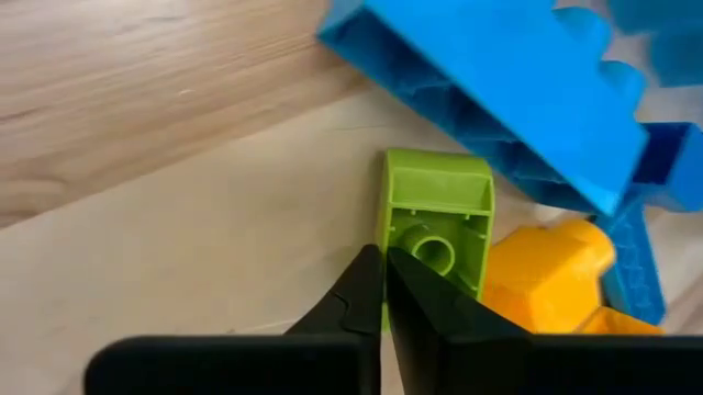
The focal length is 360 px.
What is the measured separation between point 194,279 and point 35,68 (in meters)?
0.064

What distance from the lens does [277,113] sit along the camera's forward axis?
0.107 m

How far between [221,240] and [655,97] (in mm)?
233

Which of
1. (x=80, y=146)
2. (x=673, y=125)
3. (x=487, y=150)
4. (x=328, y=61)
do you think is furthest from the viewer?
(x=673, y=125)

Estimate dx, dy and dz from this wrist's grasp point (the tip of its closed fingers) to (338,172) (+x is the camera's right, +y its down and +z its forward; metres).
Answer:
(-0.015, -0.028, 0.010)

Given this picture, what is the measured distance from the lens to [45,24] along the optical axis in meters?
0.080

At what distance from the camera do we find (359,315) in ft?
0.209

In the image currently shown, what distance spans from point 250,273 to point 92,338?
1.73 inches

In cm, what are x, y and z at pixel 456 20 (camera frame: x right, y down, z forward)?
(2.6, -4.6, 9.0)

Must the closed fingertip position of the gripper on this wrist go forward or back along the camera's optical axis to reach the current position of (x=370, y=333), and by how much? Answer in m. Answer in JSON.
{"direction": "back", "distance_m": 0.052}

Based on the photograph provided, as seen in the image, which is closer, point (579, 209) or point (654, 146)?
point (579, 209)

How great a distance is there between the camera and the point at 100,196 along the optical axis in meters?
0.090

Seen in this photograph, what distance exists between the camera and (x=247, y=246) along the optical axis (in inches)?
4.30

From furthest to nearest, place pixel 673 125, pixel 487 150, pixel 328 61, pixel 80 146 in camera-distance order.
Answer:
pixel 673 125 > pixel 487 150 > pixel 328 61 > pixel 80 146

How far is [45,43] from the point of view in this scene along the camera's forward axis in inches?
3.16

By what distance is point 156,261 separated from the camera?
98 mm

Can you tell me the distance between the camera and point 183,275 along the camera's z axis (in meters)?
0.102

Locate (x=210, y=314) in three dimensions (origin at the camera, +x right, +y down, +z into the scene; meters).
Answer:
(-0.044, 0.035, 0.108)

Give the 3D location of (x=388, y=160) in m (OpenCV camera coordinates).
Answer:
(0.010, -0.012, 0.107)

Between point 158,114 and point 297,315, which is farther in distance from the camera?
point 297,315

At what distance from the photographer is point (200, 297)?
4.15 inches

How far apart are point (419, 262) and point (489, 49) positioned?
0.200 feet

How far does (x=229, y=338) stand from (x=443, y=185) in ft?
0.266

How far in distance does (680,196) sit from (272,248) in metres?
0.183

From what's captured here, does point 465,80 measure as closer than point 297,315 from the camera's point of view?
Yes

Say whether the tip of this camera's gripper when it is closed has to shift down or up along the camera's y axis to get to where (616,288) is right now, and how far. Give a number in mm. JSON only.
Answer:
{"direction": "down", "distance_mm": 28}

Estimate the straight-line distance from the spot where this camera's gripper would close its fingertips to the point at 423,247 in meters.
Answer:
0.012
